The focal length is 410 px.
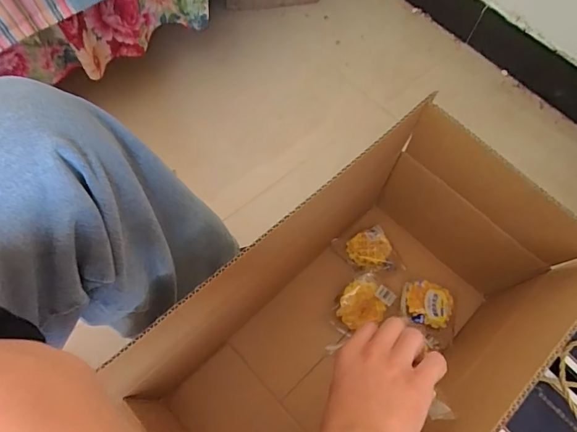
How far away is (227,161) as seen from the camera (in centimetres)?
121.2

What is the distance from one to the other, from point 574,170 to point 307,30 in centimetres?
69.0

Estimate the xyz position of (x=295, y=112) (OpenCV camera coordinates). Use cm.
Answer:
(1.9, -27.6, 109.3)

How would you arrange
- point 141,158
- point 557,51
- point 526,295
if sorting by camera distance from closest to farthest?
point 141,158, point 526,295, point 557,51

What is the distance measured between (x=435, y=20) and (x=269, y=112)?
468 mm

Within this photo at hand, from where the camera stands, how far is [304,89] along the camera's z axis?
1055mm

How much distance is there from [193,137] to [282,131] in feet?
0.831

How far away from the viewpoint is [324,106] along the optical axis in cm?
106.8

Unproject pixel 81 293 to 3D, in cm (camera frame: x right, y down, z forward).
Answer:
(-15.2, 5.7, 30.0)

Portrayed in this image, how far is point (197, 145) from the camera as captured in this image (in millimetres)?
1174

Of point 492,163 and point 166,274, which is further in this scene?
point 492,163

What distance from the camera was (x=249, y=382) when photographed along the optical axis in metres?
0.623

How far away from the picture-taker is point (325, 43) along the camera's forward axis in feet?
3.311

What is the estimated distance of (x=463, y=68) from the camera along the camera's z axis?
0.962 meters

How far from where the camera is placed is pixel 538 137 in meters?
0.909

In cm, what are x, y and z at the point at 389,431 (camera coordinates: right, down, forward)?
(7.4, 15.7, 29.8)

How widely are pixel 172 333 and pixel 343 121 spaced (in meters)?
0.816

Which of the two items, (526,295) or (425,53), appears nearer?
(526,295)

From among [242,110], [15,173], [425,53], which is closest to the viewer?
[15,173]

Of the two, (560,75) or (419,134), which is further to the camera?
(560,75)

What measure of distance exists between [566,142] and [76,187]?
97.5 cm

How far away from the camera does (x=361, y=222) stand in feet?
2.454

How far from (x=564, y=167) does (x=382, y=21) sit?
536 millimetres
